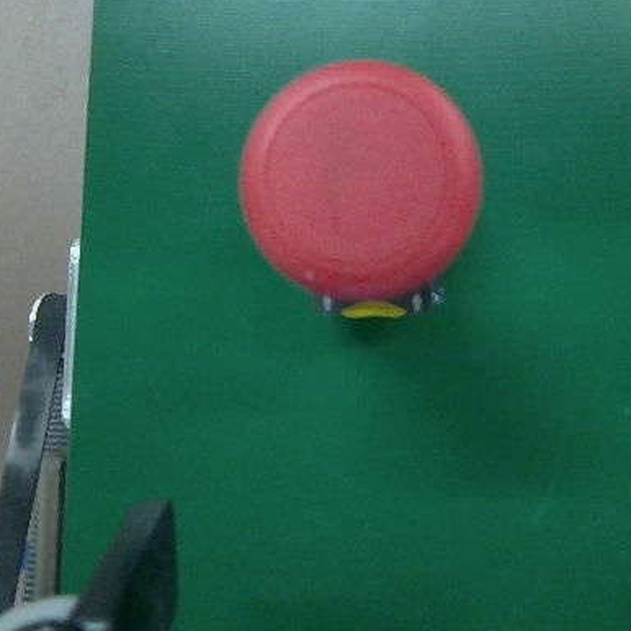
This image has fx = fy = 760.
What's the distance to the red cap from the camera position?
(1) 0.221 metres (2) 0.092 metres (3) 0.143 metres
(3)
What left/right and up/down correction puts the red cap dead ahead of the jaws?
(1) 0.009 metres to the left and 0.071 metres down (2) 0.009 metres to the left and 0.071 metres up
(2)
